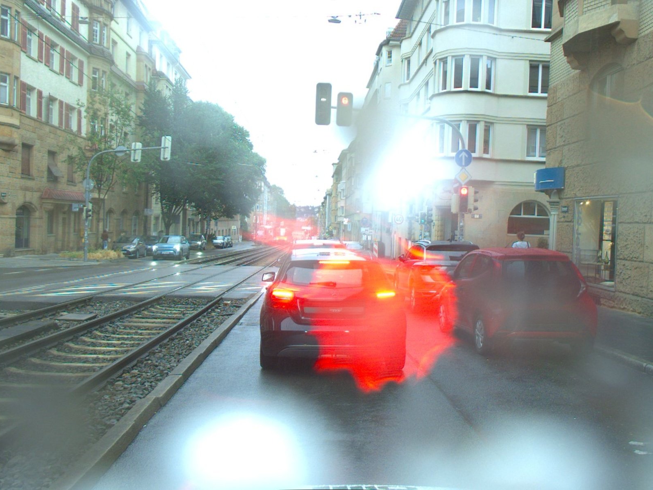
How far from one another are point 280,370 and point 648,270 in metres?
9.23

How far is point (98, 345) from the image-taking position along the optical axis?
10096mm

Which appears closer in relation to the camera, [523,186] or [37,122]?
[523,186]

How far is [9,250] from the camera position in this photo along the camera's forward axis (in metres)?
35.4

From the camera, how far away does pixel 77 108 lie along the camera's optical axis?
45.0 meters

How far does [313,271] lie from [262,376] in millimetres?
1264

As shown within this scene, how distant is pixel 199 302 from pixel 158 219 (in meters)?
56.6

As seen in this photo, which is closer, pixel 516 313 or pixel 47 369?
pixel 47 369

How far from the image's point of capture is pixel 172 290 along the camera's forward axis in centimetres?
1834

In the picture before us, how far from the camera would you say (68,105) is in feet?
142

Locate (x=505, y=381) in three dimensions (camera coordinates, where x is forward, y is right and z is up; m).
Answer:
(9.00, 2.45, -1.77)

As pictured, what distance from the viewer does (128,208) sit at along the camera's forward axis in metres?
58.3

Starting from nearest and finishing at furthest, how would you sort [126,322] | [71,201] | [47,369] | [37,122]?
[47,369], [126,322], [37,122], [71,201]

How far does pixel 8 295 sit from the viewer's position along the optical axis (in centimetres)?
1564

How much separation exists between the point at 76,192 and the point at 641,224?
39.5 m

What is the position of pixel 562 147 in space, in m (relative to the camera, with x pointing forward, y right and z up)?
(18.24, 6.55, 2.58)

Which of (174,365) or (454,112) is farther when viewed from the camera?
(454,112)

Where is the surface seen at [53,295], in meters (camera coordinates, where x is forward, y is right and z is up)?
(15.53, -6.42, -1.12)

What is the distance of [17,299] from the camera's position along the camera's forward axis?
14.5 metres

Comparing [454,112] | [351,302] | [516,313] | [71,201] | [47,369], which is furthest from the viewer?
[71,201]

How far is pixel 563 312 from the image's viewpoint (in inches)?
354

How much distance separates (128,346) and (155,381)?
3336 mm

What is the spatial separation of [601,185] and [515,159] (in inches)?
746
